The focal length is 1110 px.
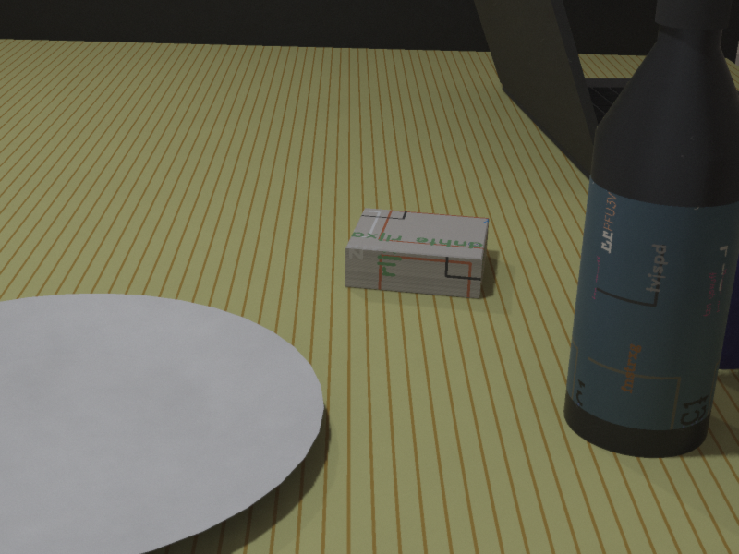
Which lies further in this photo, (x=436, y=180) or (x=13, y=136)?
(x=13, y=136)

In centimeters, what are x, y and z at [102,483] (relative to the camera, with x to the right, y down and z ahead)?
(-11.4, 8.8, 47.2)

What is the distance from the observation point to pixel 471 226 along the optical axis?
2.318 feet

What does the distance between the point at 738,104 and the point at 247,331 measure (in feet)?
0.89

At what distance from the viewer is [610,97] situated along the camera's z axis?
1093mm

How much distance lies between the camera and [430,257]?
66.2cm

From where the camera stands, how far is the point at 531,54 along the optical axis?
92.8cm

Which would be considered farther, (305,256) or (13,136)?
(13,136)

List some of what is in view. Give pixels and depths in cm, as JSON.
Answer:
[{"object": "box", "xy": [417, 253], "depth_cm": 66.3}, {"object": "bottle", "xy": [659, 245], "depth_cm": 47.0}]

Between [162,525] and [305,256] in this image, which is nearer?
[162,525]

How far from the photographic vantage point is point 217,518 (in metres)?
0.43

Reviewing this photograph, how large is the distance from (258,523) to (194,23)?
0.97 metres

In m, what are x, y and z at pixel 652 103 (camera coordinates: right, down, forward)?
(0.118, -0.072, 0.461)

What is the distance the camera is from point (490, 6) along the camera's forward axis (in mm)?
1037

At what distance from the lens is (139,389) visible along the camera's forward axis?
54.7cm

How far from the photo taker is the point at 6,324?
1.941 ft

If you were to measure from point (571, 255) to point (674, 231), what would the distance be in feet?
0.90

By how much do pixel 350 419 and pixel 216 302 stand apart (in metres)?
0.15
